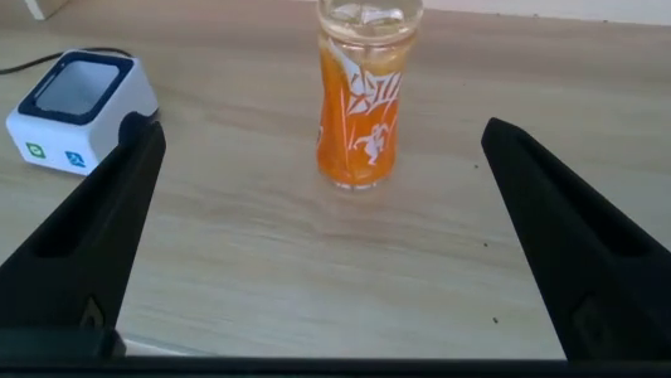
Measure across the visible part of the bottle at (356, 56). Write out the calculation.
Real span ≈ 5.4 cm
Edge pixels: (321, 56), (407, 56)
Apparent span = 407 - 321 = 86 px
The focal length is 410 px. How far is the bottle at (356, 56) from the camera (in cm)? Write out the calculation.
Distance from the camera = focal length × real span / apparent span = 410 × 5.4 / 86 = 25.7 cm
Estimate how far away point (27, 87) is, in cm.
49.8
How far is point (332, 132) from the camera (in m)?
0.313
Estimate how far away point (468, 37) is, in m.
0.529
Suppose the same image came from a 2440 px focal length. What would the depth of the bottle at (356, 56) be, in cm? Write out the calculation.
Distance from the camera = focal length × real span / apparent span = 2440 × 5.4 / 86 = 153.2 cm
